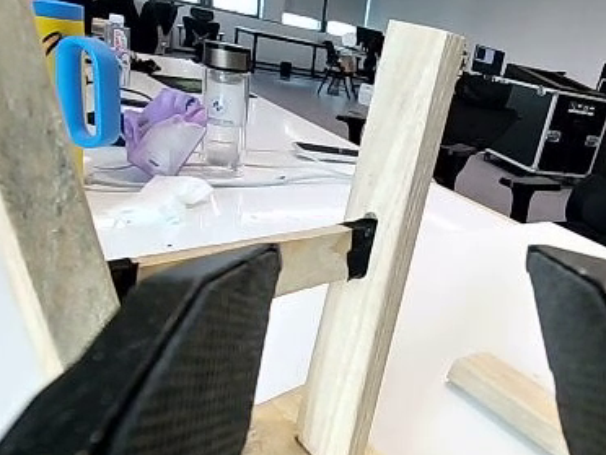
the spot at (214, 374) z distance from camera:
7.6 cm
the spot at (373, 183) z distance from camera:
23.2 cm
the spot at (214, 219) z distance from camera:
61.8 cm
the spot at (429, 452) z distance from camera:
28.9 cm
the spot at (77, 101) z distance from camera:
52.1 cm
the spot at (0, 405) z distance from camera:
31.3 cm
